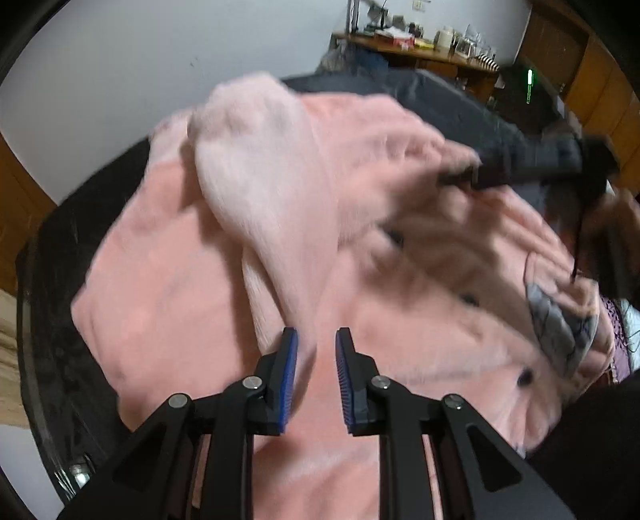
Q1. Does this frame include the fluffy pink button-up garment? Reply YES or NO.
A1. YES

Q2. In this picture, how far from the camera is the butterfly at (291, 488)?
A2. no butterfly in view

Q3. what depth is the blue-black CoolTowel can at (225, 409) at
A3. not in the image

